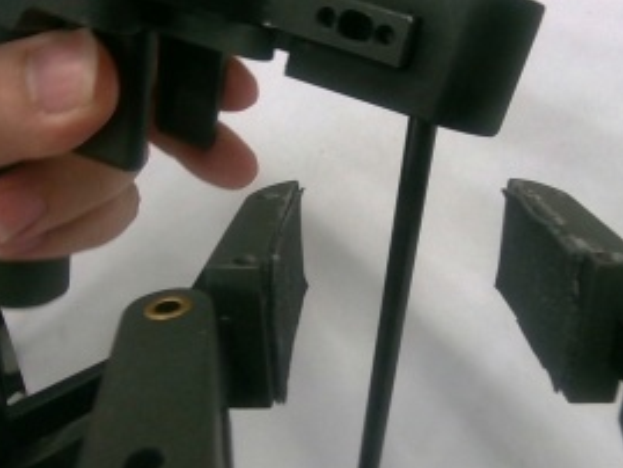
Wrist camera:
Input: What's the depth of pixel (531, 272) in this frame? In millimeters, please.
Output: 90
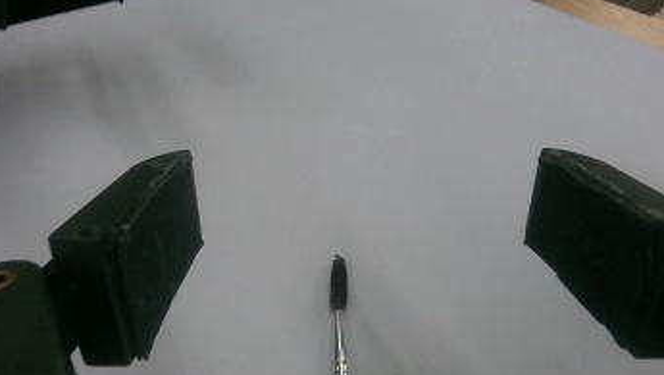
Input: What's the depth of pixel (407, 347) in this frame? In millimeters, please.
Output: 168
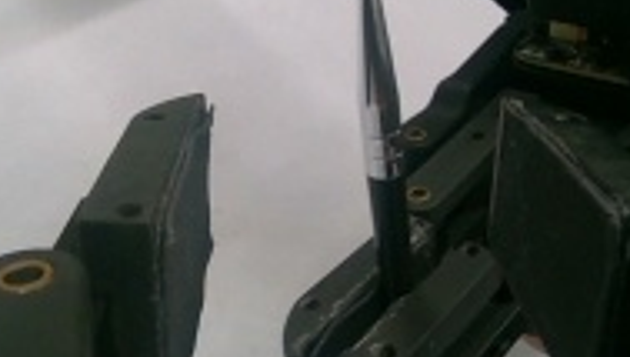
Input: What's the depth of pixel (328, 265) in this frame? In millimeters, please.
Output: 271
